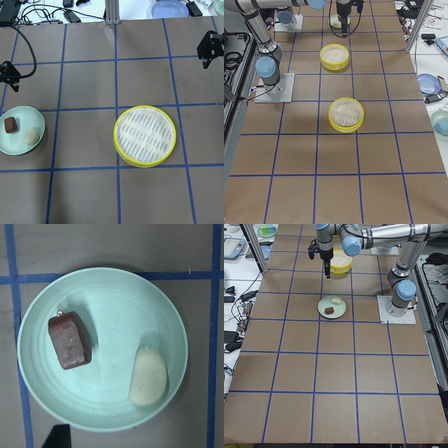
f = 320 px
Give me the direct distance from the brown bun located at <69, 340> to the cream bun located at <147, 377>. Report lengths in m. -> The cream bun located at <147, 377> lies at a distance from the brown bun located at <69, 340> of about 0.097 m.
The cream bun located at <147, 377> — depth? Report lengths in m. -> The depth of the cream bun located at <147, 377> is 0.365 m.
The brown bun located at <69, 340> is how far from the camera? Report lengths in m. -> In camera coordinates, the brown bun located at <69, 340> has a depth of 0.355 m.
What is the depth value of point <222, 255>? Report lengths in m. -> Measured from the camera, point <222, 255> is 0.361 m away.
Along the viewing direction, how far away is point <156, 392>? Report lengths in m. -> Measured from the camera, point <156, 392> is 0.367 m away.
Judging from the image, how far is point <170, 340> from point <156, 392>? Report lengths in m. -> Taking depth into account, point <170, 340> and point <156, 392> are 0.066 m apart.
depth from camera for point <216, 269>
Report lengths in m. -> Relative to the camera, point <216, 269> sits at a depth of 0.365 m.
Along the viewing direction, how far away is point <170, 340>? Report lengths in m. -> The depth of point <170, 340> is 0.383 m.
